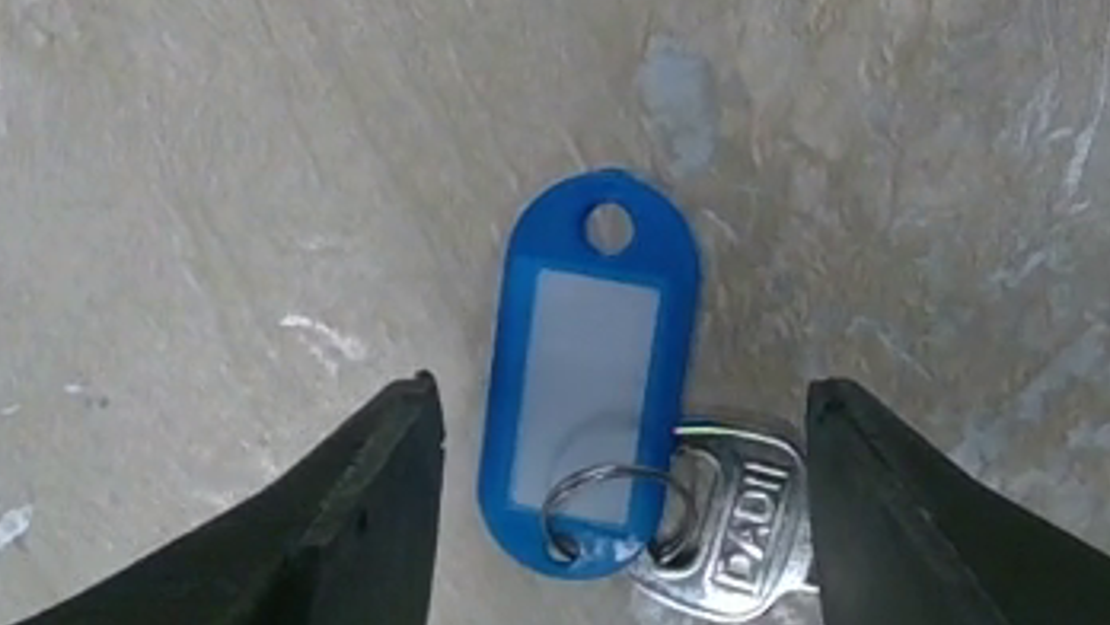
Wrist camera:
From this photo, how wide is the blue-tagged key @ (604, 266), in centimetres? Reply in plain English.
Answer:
The breadth of the blue-tagged key @ (604, 266) is about 2.3 cm.
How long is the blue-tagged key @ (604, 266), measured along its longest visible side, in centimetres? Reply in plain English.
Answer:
In the real world, the longest dimension of the blue-tagged key @ (604, 266) is about 4.8 cm.
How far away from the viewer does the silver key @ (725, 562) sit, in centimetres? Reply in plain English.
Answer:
From the lens, the silver key @ (725, 562) is about 16.5 cm away.
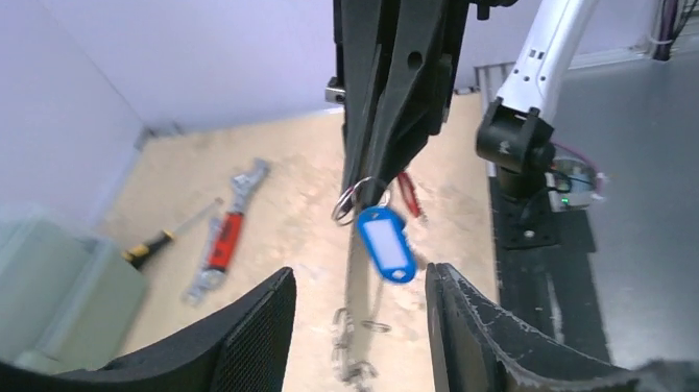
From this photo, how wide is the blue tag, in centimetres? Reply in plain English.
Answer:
The breadth of the blue tag is about 2.0 cm.
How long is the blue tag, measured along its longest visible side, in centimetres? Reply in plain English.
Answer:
In the real world, the longest dimension of the blue tag is about 4.1 cm.
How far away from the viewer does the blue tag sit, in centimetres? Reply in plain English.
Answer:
From the lens, the blue tag is about 22.1 cm away.
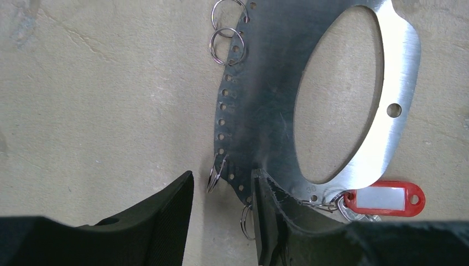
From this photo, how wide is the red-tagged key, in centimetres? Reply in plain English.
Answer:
The breadth of the red-tagged key is about 2.2 cm.
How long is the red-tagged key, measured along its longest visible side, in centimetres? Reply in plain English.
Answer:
In the real world, the longest dimension of the red-tagged key is about 5.0 cm.
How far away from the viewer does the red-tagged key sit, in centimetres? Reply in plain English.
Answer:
From the lens, the red-tagged key is about 15.3 cm away.
